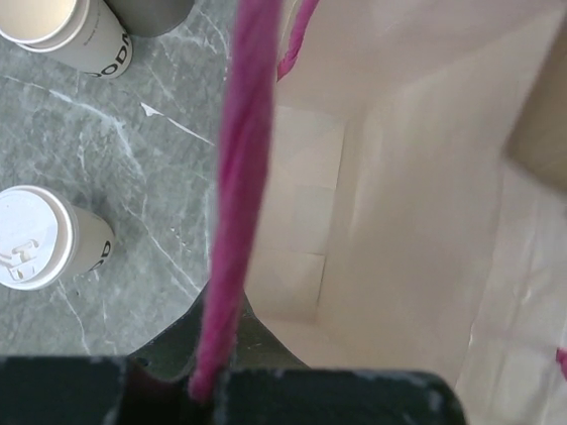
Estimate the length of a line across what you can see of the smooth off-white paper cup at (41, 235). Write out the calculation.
Actual size ≈ 8.4 cm
Edge pixels: (24, 186), (57, 279)
Size in the image = √((57 − 24)² + (279 − 186)²) = 99 px
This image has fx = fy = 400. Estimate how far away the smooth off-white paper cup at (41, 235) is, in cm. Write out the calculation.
Distance = focal length × actual size / size in the image = 400 × 8.4 / 99 = 33.9 cm
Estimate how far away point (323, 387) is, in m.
0.03
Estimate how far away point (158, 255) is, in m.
0.43
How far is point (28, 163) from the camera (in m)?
0.46
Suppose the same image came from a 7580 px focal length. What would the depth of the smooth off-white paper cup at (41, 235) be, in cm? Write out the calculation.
Distance = focal length × actual size / size in the image = 7580 × 8.4 / 99 = 643.2 cm
